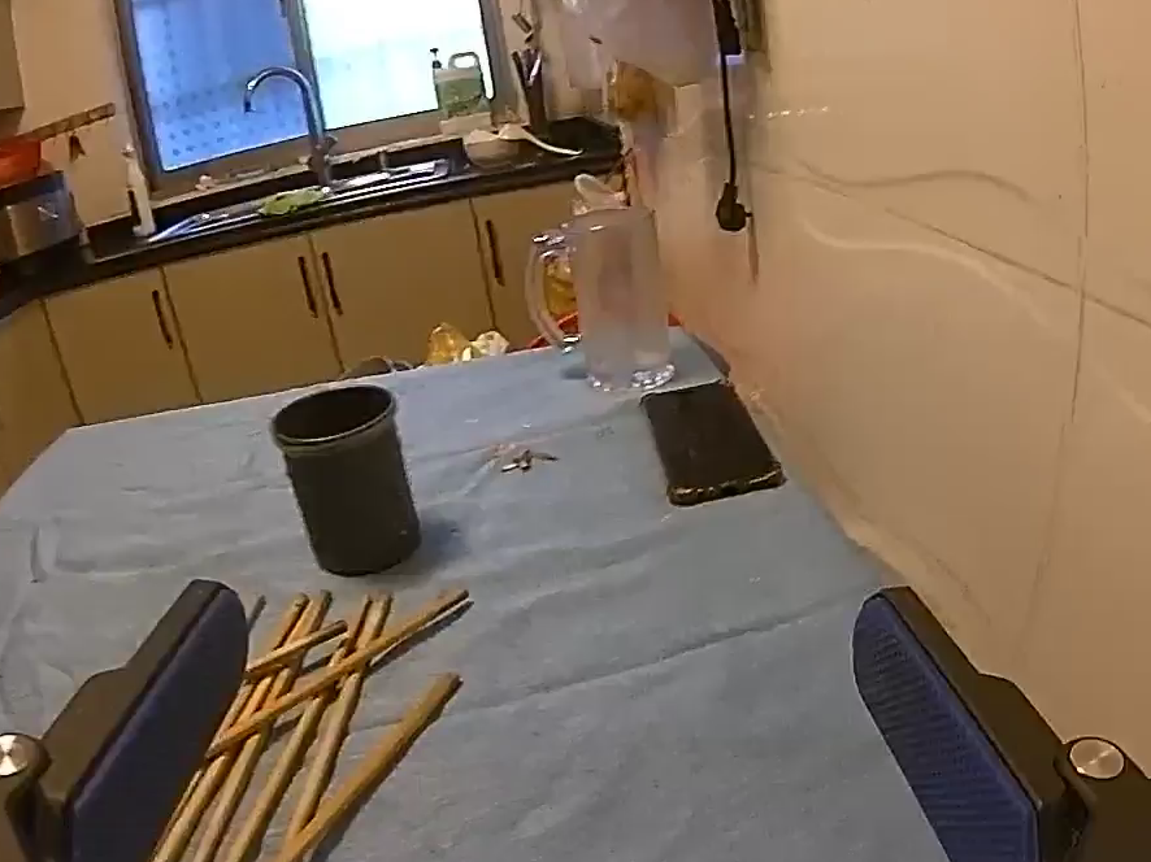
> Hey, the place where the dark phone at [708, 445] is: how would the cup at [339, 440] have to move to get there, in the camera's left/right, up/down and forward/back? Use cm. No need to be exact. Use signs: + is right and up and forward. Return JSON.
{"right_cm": 24, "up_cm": -1, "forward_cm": 11}
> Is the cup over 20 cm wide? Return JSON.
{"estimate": false}
